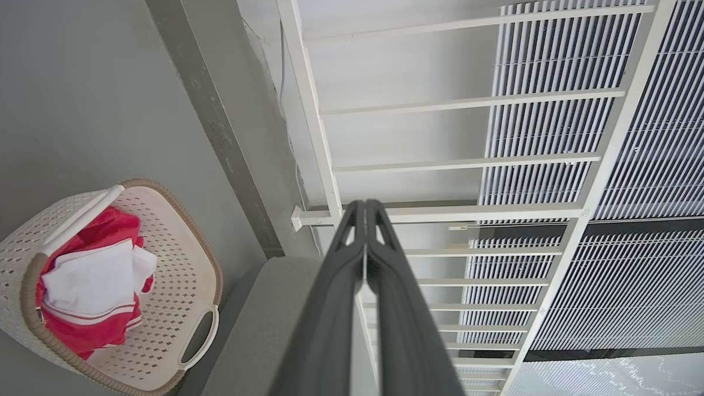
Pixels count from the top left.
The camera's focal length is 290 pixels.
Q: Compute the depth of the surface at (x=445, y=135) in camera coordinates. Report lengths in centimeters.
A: ~104.2 cm
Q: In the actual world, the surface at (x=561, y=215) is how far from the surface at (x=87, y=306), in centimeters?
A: ~118.1 cm
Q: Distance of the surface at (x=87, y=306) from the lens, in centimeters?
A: ~37.1 cm
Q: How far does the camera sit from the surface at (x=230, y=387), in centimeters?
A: ~51.7 cm
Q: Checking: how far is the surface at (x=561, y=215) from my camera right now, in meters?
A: ~0.912 m
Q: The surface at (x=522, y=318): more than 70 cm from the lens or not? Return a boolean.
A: true
